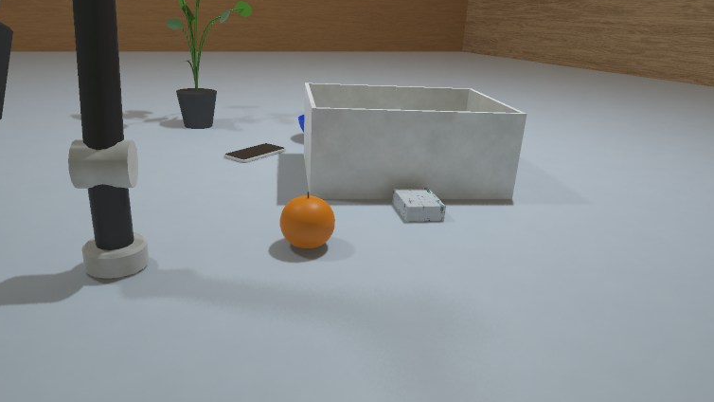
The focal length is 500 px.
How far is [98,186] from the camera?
0.607 meters

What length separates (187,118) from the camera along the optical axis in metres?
1.378

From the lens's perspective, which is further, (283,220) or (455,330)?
(283,220)

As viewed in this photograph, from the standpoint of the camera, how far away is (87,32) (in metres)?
0.570

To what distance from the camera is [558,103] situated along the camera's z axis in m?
2.138

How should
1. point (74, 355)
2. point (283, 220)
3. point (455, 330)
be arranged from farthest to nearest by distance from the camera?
point (283, 220) → point (455, 330) → point (74, 355)

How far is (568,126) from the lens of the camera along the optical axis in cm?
169.9

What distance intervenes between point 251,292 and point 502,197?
0.569m

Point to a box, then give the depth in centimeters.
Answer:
(419,205), 86.2 centimeters

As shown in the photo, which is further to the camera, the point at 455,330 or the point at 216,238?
the point at 216,238

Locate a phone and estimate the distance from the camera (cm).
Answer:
(254, 153), 117.3 cm

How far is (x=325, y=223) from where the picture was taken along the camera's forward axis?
0.718 meters

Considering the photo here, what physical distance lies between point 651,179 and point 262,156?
906mm

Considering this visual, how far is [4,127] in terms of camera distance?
1.297 metres

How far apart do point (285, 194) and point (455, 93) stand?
1.677 ft

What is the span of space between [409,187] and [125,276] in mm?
521

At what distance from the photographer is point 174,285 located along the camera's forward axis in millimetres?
633

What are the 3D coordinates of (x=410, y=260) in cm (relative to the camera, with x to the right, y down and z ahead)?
(7.8, 8.6, 73.3)

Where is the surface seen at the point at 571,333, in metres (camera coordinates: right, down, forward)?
(0.248, 0.153, 0.585)
